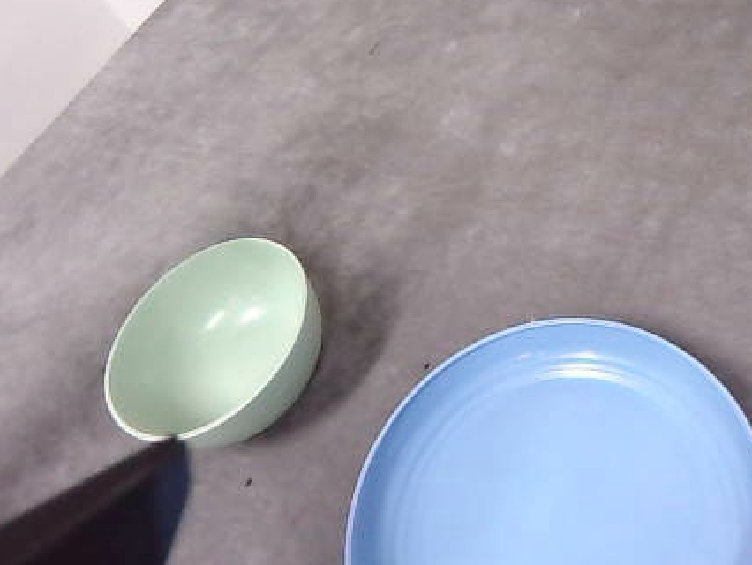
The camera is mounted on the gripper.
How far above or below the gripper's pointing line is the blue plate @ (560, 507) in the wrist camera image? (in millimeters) Down 174 millimeters
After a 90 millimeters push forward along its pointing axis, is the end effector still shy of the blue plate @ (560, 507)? Yes
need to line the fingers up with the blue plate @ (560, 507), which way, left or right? Right
